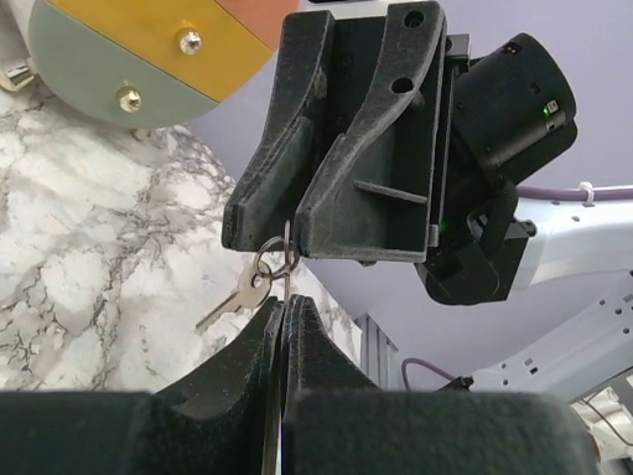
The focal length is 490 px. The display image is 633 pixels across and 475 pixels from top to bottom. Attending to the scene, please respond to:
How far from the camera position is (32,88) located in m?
0.432

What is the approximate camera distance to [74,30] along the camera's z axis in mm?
365

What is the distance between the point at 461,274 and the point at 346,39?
16.3cm

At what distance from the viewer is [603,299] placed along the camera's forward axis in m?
0.456

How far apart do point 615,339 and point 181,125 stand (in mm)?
562

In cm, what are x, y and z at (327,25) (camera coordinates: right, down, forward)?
(0.5, -8.6, 19.9)

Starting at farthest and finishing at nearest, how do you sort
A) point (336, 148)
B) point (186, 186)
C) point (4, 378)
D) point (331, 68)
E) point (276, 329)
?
point (186, 186)
point (4, 378)
point (331, 68)
point (336, 148)
point (276, 329)

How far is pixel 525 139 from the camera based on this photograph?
26.3cm

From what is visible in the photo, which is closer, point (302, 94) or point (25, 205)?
point (302, 94)

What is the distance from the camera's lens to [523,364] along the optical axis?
0.503m

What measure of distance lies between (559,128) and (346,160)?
174 millimetres

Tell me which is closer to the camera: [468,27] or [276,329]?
[276,329]

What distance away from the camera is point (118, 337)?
343 millimetres

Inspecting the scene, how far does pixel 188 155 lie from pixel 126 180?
16.3cm

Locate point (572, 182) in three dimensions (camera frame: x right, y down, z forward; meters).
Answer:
(0.357, -0.076, 0.679)

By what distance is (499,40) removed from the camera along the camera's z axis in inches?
24.50

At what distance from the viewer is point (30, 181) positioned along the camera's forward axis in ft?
1.185

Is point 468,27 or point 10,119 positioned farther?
point 468,27

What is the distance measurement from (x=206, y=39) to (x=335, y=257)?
14.51 inches

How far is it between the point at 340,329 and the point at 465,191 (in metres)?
0.450

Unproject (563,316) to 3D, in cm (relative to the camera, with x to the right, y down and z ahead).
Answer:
(40.2, 12.9, 79.0)

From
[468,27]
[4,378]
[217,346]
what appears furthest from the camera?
[468,27]

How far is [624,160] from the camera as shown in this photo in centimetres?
66.1
